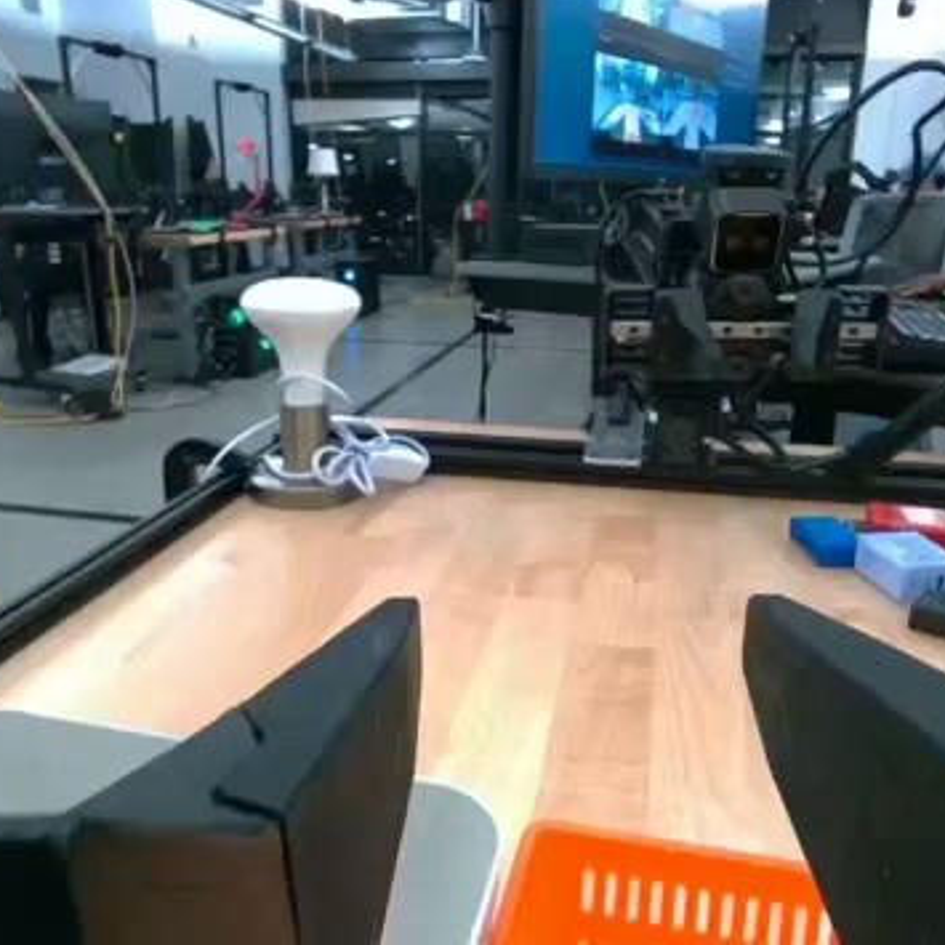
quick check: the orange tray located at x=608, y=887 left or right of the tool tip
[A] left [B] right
B
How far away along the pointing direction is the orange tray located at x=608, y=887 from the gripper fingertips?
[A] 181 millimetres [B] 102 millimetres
B
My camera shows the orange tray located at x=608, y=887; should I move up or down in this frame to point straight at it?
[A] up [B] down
B
